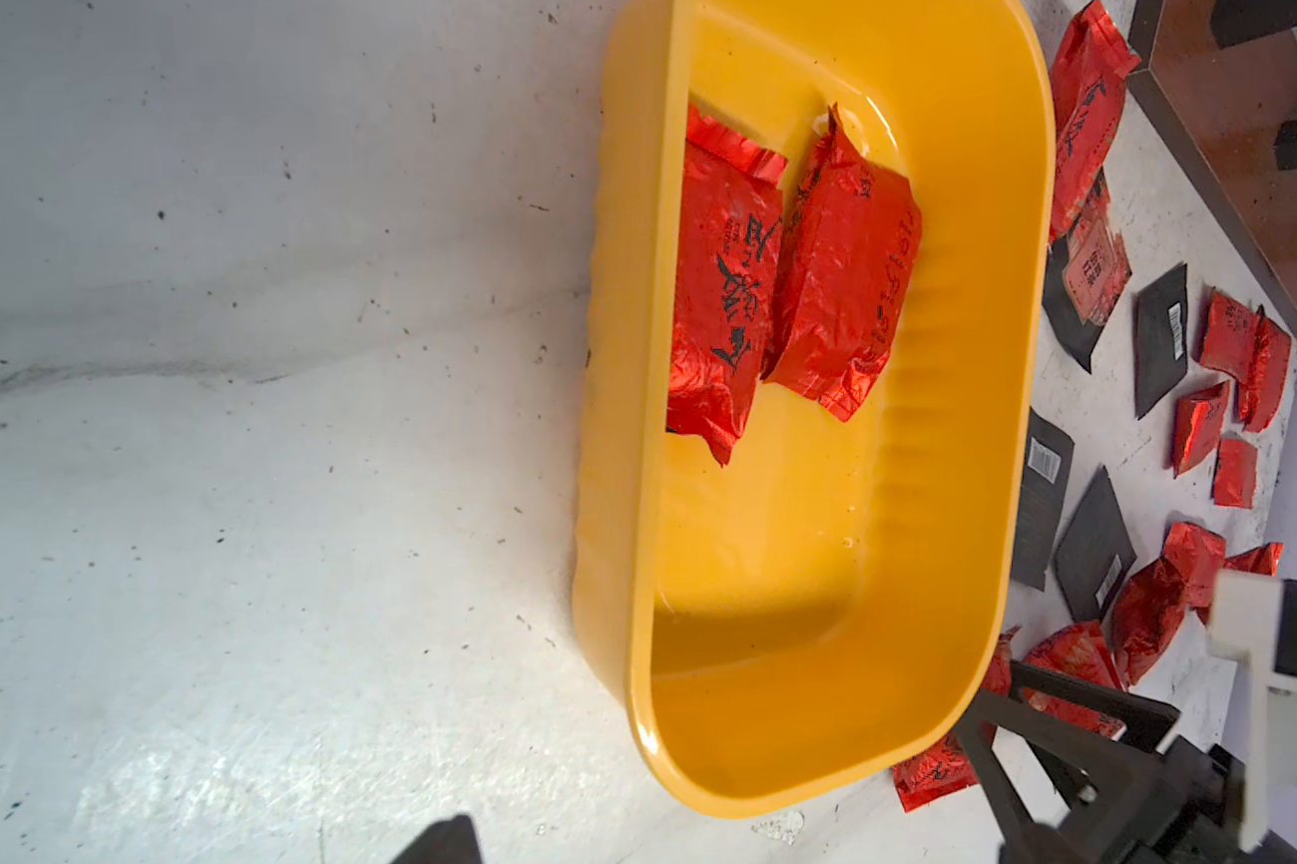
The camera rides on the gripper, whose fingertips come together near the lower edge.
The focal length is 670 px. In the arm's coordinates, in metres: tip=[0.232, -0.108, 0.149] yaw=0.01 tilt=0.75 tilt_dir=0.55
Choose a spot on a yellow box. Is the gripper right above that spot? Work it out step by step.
Yellow box: pixel (788, 591)
Going straight down, the gripper lands at: (464, 621)
Gap right in the image ≈ 0.126 m
Gap up in the image ≈ -0.012 m (measured in the arm's xy plane; from this camera angle, the point appears above the landing spot)
Image right, in the arm's axes = (cos(yaw), sin(yaw)) = (cos(0.01), sin(0.01)) = (1.000, 0.010)
Image up, in the arm's axes = (-sin(yaw), cos(yaw)) = (-0.010, 1.000)
Move = gap right × image right + gap up × image up = 0.126 × (1.000, 0.010) + (-0.012) × (-0.010, 1.000) = (0.126, -0.011) m
New position = tip + move = (0.232, -0.108) + (0.126, -0.011) = (0.358, -0.119) m
Distance to move = √(0.126² + (-0.011)²) = 0.126 m
Lined up (within 0.02 m)? 0.126 ≥ 0.02, so no
